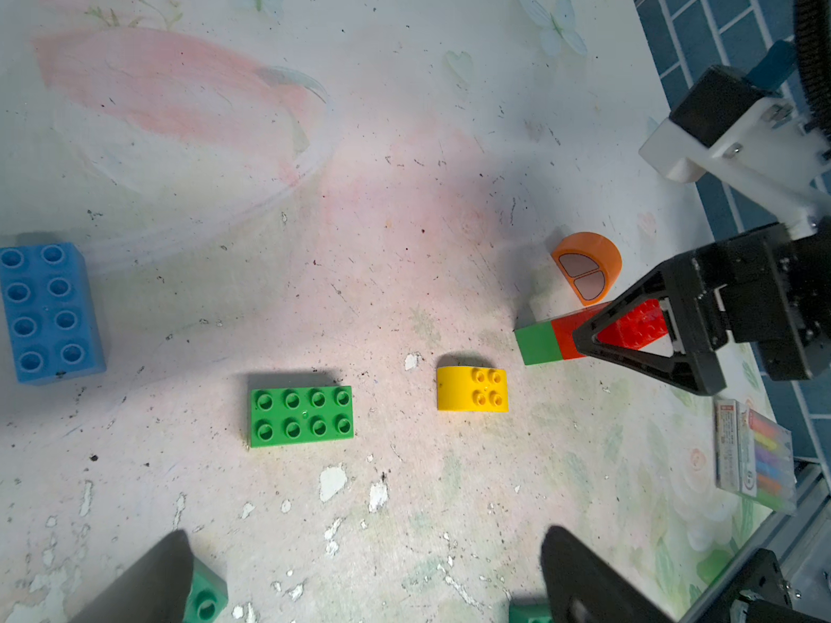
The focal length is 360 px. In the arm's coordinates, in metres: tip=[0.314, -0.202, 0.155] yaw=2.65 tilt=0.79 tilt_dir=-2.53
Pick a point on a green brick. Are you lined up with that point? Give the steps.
Green brick: pixel (294, 415)
Where the gripper would land if lowered vertically: (271, 466)
Gap right in the picture ≈ 0.009 m
Gap up in the picture ≈ 0.028 m
Picture right, in the arm's axes = (cos(yaw), sin(yaw)) = (cos(2.65), sin(2.65)) = (-0.882, 0.472)
Picture up, in the arm's axes = (-sin(yaw), cos(yaw)) = (-0.472, -0.882)
Move = gap right × picture right + gap up × picture up = 0.009 × (-0.882, 0.472) + 0.028 × (-0.472, -0.882) = (-0.021, -0.020) m
Target = tip + move = (0.314, -0.202) + (-0.021, -0.020) = (0.293, -0.222) m
Distance to move = √((-0.021)² + (-0.020)²) = 0.029 m
Lined up (within 0.02 m)? 0.029 ≥ 0.02, so no
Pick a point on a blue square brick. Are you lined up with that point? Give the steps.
Blue square brick: pixel (43, 274)
Where the gripper would land if lowered vertically: (271, 466)
Gap right in the picture ≈ -0.120 m
Gap up in the picture ≈ 0.095 m
Picture right, in the arm's axes = (cos(yaw), sin(yaw)) = (cos(2.65), sin(2.65)) = (-0.882, 0.472)
Picture up, in the arm's axes = (-sin(yaw), cos(yaw)) = (-0.472, -0.882)
Move = gap right × picture right + gap up × picture up = -0.120 × (-0.882, 0.472) + 0.095 × (-0.472, -0.882) = (0.061, -0.140) m
Target = tip + move = (0.314, -0.202) + (0.061, -0.140) = (0.375, -0.342) m
Distance to move = √(0.061² + (-0.140)²) = 0.153 m
Lined up (within 0.02 m)? 0.153 ≥ 0.02, so no
